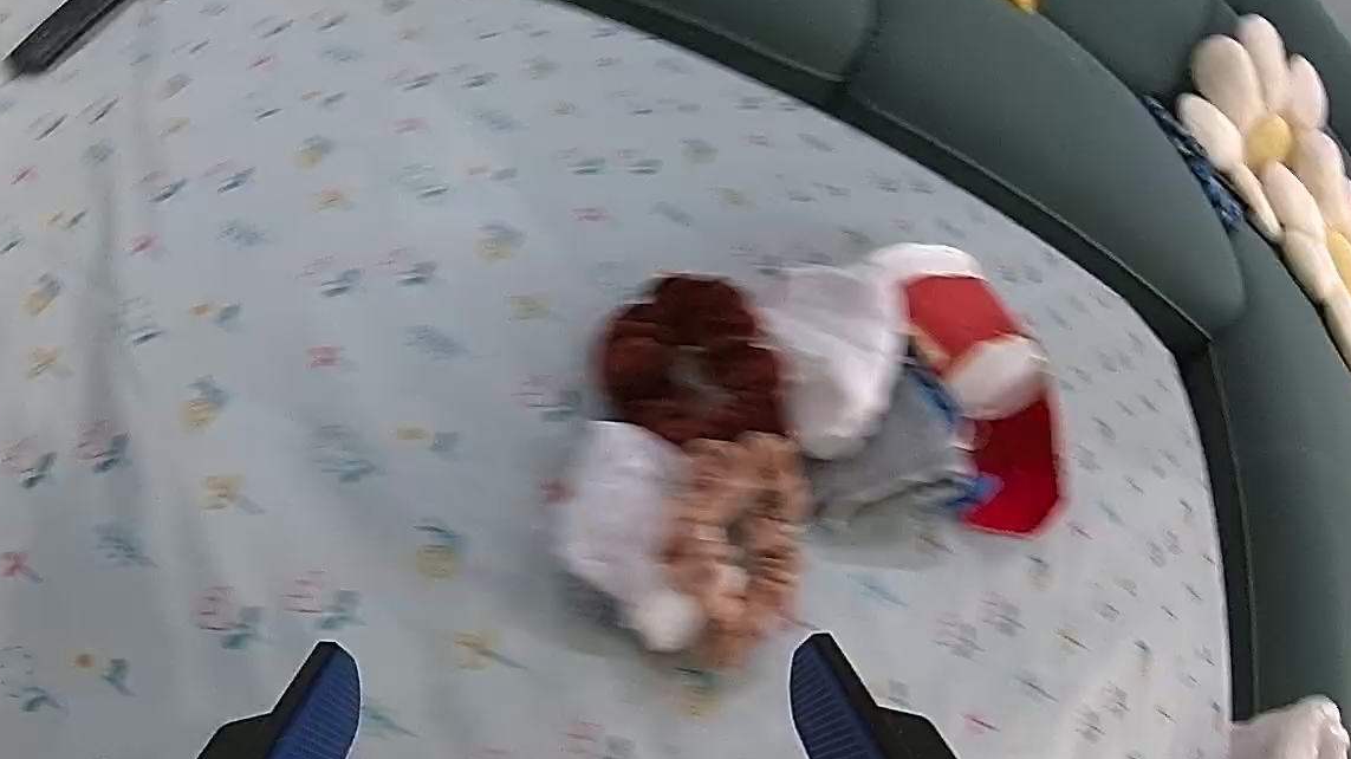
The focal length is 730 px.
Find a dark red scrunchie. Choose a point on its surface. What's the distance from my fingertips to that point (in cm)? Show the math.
Where the fingertips would meet: pixel (568, 641), depth ≈ 13.1 cm
Dark red scrunchie: pixel (695, 325), depth ≈ 25.5 cm
Ahead = object depth - fingertip depth = 25.5 - 13.1 = 12.4 cm
Right of the fingertips ≈ 4.5 cm
Down from the fingertips ≈ -8.0 cm
Total distance = √(ahead² + right² + down²) = √(12.4² + 4.5² + (-8.0)²) = 15.4 cm
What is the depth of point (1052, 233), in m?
0.74
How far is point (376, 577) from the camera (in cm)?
22.3
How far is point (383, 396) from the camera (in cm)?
25.1
